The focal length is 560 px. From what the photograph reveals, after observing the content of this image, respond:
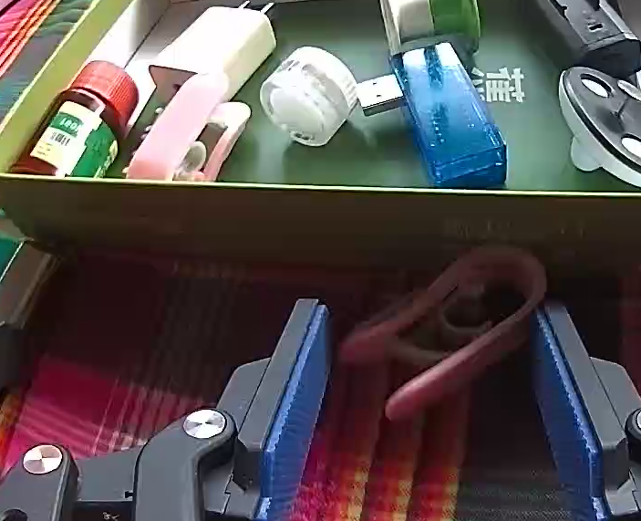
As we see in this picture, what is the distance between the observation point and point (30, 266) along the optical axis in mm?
173

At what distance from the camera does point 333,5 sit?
0.220m

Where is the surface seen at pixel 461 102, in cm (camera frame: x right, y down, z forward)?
(4.0, -4.5, 15.2)

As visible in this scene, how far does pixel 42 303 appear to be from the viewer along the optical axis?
173mm

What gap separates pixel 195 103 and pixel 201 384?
0.084 metres

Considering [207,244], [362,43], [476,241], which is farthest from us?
[362,43]

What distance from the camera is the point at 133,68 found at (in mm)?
231

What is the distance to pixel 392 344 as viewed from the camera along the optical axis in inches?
5.02

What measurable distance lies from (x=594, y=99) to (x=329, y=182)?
0.269ft

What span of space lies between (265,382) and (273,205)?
0.165 ft

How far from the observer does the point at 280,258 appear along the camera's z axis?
15.4 cm

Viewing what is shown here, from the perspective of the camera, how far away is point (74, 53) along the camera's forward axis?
0.201 meters

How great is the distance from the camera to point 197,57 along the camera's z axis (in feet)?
0.619

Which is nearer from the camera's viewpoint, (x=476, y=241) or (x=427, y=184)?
(x=476, y=241)

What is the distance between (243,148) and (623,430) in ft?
0.485

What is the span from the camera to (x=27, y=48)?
0.281 meters

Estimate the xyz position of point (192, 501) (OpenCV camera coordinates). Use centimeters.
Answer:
(-1.8, 3.3, 7.1)

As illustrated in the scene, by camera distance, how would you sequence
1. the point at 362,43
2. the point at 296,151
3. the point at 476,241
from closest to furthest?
1. the point at 476,241
2. the point at 296,151
3. the point at 362,43

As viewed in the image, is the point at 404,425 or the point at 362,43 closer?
the point at 404,425

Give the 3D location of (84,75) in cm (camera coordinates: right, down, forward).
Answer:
(-8.9, -6.3, 18.6)

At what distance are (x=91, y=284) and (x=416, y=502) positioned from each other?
0.391 feet

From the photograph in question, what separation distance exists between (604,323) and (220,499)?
10.0 cm

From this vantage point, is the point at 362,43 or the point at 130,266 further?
the point at 362,43
